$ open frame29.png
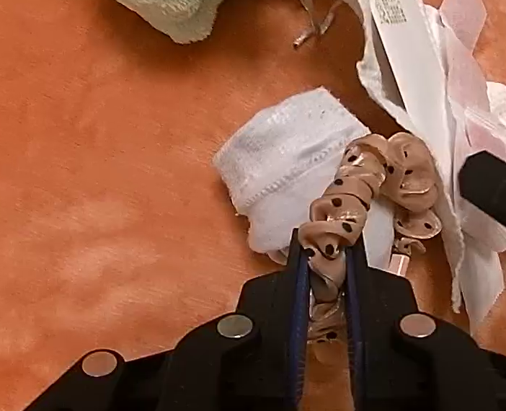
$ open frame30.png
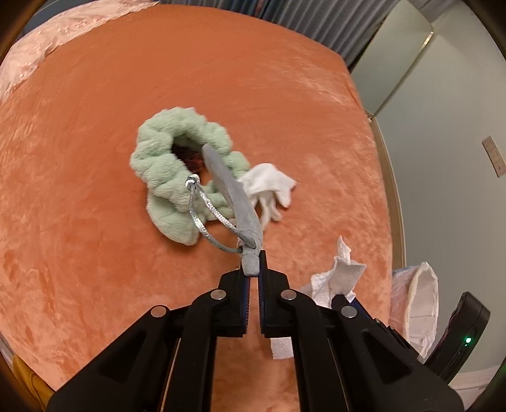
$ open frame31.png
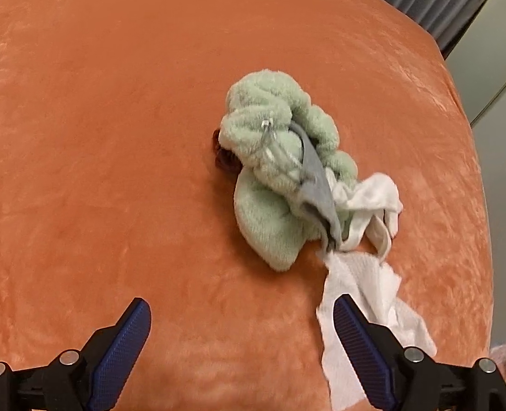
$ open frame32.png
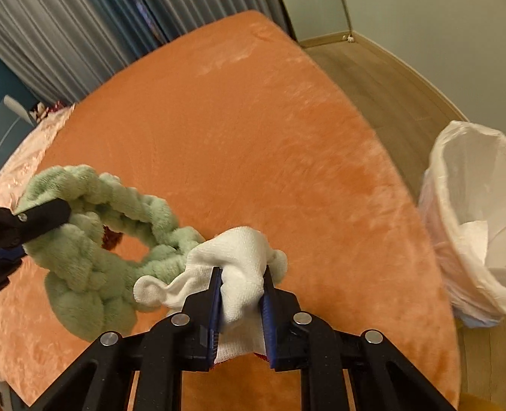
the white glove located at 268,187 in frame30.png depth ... 9.6 in
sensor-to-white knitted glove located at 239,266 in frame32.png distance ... 4.2 in
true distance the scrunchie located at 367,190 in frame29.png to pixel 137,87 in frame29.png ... 4.4 in
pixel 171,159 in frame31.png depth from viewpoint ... 10.1 in
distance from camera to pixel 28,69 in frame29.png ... 6.8 in
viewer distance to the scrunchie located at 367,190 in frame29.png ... 4.6 in
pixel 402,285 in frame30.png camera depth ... 12.8 in
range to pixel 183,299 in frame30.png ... 8.0 in
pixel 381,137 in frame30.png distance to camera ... 58.1 in
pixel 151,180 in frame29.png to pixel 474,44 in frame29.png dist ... 7.0 in
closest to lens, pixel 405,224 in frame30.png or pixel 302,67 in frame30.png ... pixel 302,67 in frame30.png
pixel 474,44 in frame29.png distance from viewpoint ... 8.0 in
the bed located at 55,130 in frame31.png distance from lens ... 9.1 in
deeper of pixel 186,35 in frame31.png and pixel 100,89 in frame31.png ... pixel 186,35 in frame31.png
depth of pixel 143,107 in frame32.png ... 23.8 in
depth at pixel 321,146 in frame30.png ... 15.2 in
